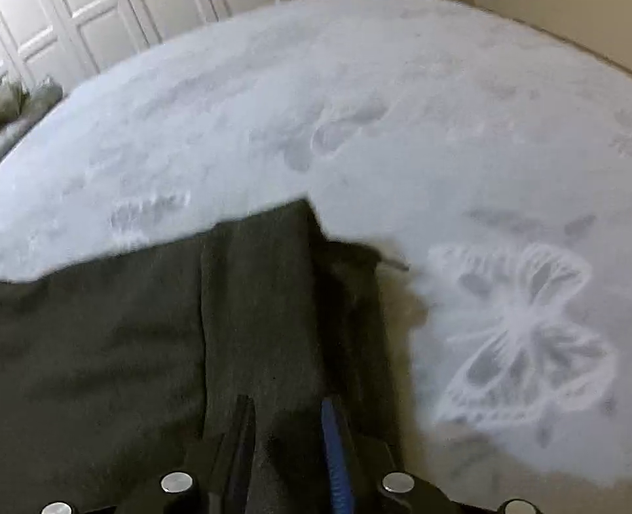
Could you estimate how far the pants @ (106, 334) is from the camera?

0.187 m

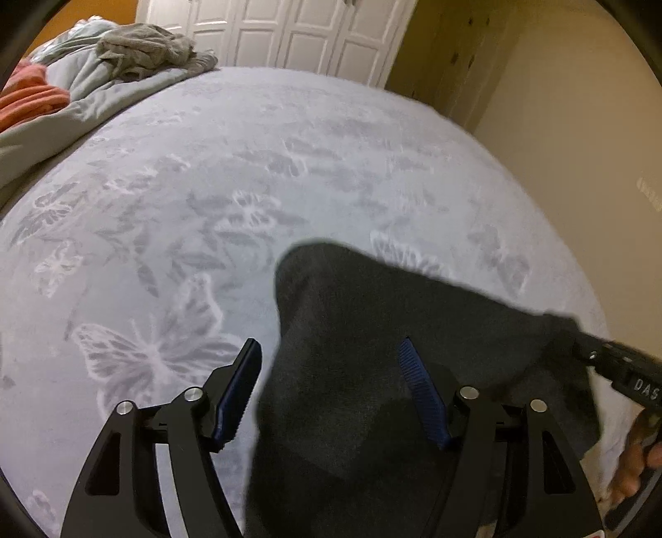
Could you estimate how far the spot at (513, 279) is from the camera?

0.280 m

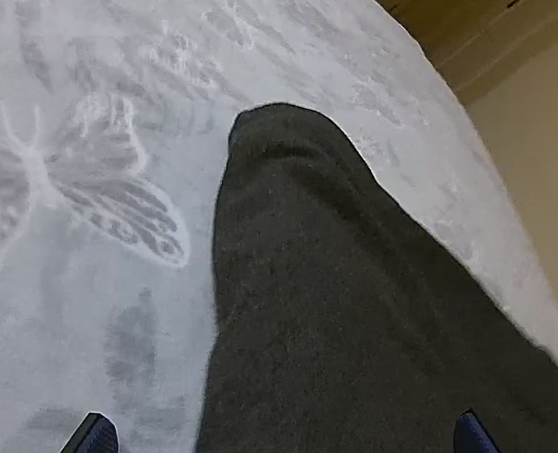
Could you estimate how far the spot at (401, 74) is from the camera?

0.836 m

